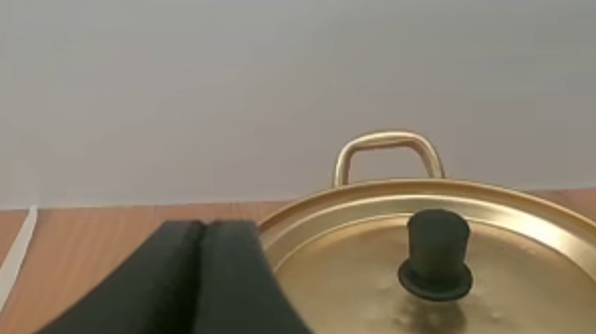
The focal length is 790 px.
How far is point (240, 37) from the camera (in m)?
0.477
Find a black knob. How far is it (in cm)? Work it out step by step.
Location: (435, 276)
Edge pixels: (435, 210), (435, 300)
Span in pixels = 300 − 210 = 90 px
Real span ≈ 3.3 cm
Distance = focal length × real span ÷ span in pixels = 790 × 3.3 ÷ 90 = 29.0 cm
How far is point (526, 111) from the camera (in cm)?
49.9
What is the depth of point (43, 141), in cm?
49.9
